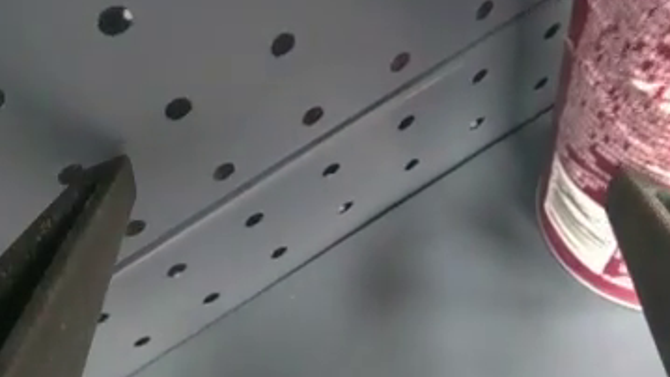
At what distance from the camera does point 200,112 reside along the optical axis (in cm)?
12.9

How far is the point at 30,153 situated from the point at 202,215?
0.049 meters

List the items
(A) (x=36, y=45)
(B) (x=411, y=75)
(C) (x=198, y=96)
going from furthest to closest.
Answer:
1. (B) (x=411, y=75)
2. (C) (x=198, y=96)
3. (A) (x=36, y=45)

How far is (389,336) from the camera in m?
0.180

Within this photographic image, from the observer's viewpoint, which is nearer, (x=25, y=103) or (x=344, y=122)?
(x=25, y=103)

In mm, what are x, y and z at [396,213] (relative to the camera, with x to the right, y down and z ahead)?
(20, 8, 201)

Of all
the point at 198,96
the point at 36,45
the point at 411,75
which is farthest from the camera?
the point at 411,75

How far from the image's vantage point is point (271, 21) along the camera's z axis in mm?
121

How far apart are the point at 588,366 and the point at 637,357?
0.044 feet

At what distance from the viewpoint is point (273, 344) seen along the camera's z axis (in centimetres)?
18.5

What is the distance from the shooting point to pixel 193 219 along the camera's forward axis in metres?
0.153

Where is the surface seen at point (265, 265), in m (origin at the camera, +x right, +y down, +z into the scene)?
(-0.021, 0.024, 0.186)

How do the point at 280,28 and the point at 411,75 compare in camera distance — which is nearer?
the point at 280,28

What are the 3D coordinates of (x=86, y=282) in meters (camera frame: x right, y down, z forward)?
(-0.042, 0.016, 0.103)

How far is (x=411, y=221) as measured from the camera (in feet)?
0.652

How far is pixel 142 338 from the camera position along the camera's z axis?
18.0 centimetres

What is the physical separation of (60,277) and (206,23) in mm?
52

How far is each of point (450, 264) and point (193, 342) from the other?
8.4 cm

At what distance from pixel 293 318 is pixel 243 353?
1.9 cm

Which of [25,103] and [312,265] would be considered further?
[312,265]

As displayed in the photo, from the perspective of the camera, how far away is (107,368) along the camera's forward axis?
0.180 m

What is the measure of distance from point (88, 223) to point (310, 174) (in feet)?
0.237

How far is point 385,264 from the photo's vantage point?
193 millimetres
